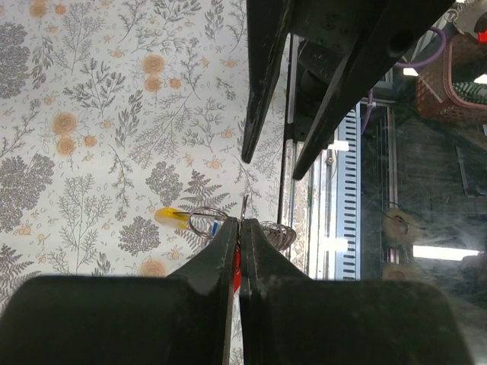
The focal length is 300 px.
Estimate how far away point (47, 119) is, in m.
0.487
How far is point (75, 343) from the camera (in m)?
0.029
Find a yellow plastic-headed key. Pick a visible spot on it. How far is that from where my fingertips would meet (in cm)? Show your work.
Where the fingertips would meet: at (237, 223), depth ≈ 14.9 cm
Yellow plastic-headed key: at (164, 216), depth ≈ 45.9 cm
Ahead = object depth − fingertip depth = 45.9 − 14.9 = 31.0 cm
Right of the fingertips ≈ -12.1 cm
Down from the fingertips ≈ 2.8 cm
Total distance = √(ahead² + right² + down²) = √(31.0² + (-12.1)² + 2.8²) = 33.4 cm
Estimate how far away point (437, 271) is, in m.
0.464
